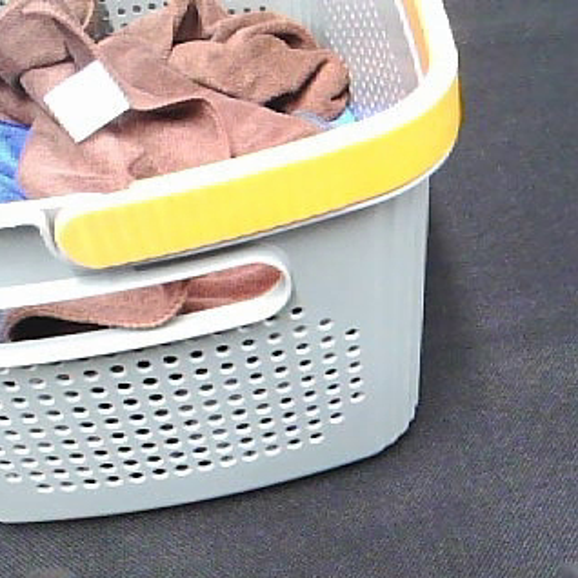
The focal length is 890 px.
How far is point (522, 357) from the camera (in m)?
0.474
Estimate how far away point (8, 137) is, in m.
0.490
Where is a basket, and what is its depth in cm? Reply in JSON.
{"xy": [282, 386], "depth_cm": 37.5}
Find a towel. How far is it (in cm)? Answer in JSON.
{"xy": [184, 122], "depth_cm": 45.7}
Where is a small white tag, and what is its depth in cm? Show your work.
Pixel: (88, 100)
Opposite edges: (59, 120), (115, 83)
Apparent size = √((115 − 59)² + (120 − 83)²) = 67 px
True size ≈ 3.3 cm
Distance = focal length × true size ÷ apparent size = 890 × 3.3 ÷ 67 = 43.8 cm
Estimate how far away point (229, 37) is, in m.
0.567
